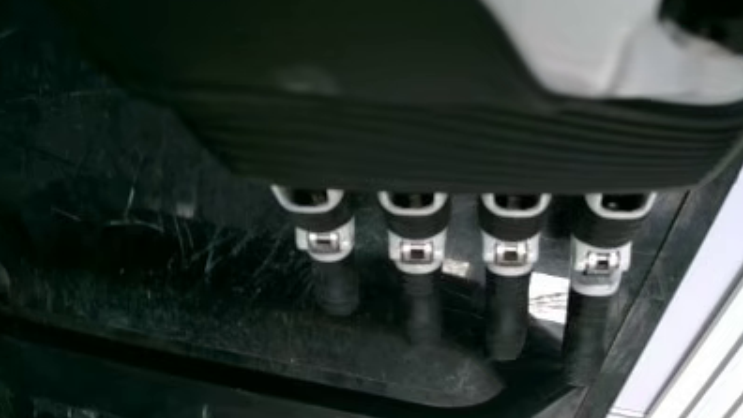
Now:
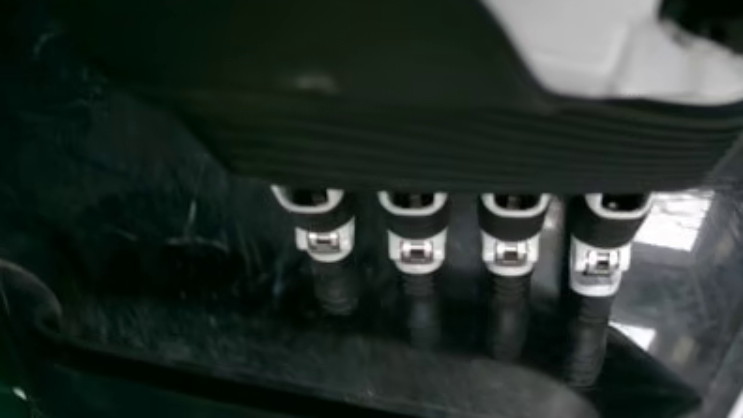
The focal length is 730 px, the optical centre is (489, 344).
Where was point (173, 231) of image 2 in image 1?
[114, 214]
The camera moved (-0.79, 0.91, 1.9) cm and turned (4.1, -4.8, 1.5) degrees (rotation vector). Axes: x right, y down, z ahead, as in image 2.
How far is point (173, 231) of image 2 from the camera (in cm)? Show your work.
Same point in image 1: (114, 214)
Lens distortion: too large to triangulate
Estimated depth ≈ 17.5 cm
